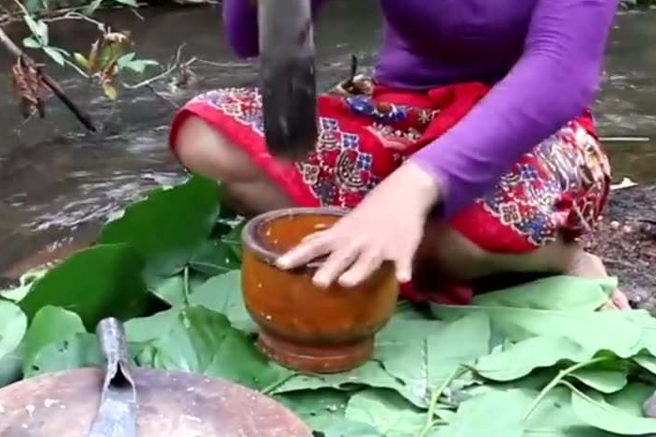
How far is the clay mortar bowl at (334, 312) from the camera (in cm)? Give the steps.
Opposite edges: (319, 207), (319, 373)
Real span ≈ 18.2 cm
Apparent span = 373 - 207 = 166 px
Focal length ≈ 1300 px
Depth = focal length · real span / apparent span = 1300 · 18.2 / 166 = 142.5 cm
